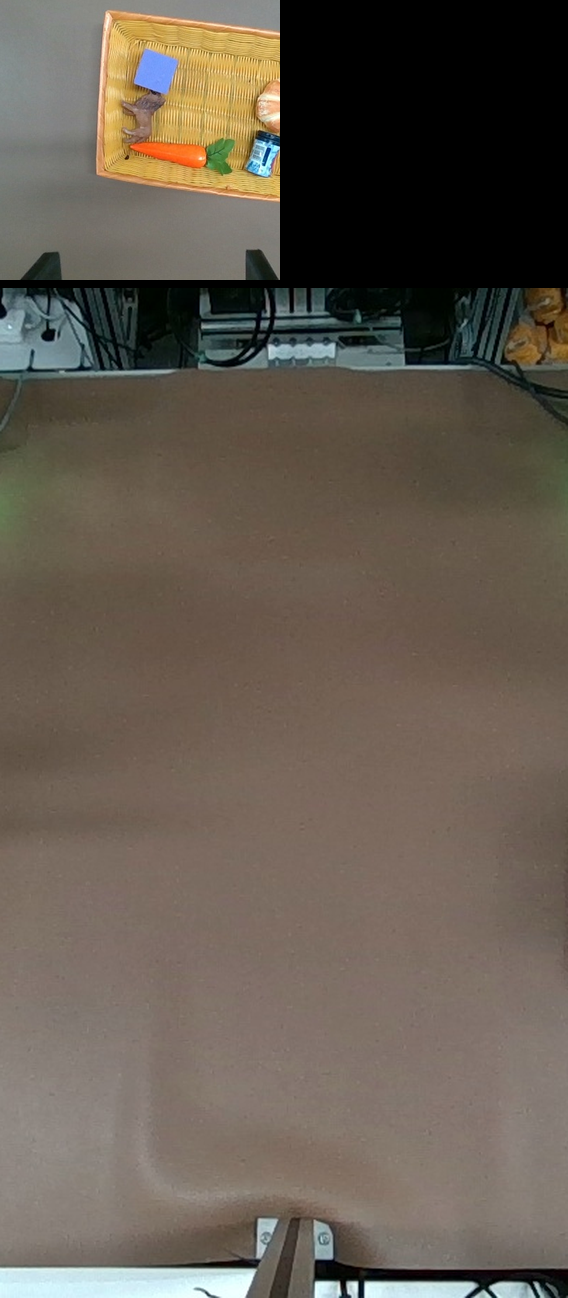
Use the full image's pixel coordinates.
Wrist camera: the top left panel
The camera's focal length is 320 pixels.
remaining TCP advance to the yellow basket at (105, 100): 15.3 inches.
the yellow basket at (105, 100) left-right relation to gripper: Left.
